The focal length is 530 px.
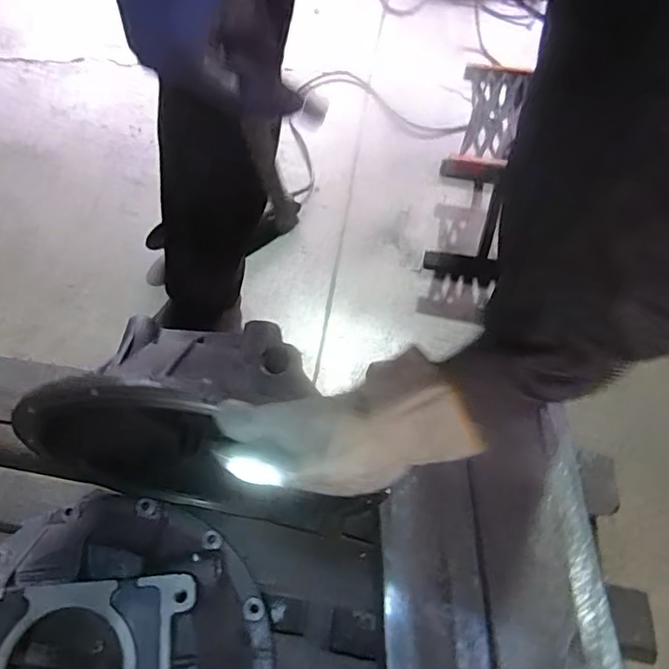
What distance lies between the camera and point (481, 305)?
0.990m

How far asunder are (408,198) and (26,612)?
98.7 centimetres

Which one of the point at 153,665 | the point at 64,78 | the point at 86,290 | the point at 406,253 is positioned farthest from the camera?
the point at 64,78

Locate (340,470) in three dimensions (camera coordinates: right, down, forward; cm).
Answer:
(0.3, 10.3, 38.9)

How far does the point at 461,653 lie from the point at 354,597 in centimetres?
13.9

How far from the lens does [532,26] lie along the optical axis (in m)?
1.449

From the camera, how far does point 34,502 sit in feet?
2.108

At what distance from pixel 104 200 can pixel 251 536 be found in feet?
2.472

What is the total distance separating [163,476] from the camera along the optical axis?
26.51 inches

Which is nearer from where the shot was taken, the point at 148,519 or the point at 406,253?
the point at 148,519

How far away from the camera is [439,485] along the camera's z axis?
0.685 meters

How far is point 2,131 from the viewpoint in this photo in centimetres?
113.3

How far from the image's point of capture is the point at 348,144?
1191 millimetres

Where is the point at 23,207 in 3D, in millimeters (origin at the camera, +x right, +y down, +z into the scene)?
(-630, -252, 1027)

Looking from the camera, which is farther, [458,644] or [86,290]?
[86,290]

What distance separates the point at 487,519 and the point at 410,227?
625 millimetres

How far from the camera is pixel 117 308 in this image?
0.928 metres

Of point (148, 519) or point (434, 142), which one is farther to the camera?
point (434, 142)

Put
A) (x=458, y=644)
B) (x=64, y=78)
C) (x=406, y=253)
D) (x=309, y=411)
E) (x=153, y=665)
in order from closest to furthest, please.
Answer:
(x=309, y=411) → (x=153, y=665) → (x=458, y=644) → (x=406, y=253) → (x=64, y=78)

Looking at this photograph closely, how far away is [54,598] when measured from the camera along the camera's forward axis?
49.0 centimetres

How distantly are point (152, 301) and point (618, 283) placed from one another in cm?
80.3

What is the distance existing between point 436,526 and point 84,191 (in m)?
0.932

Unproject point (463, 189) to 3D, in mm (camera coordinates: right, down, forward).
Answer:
(260, -292, 1167)
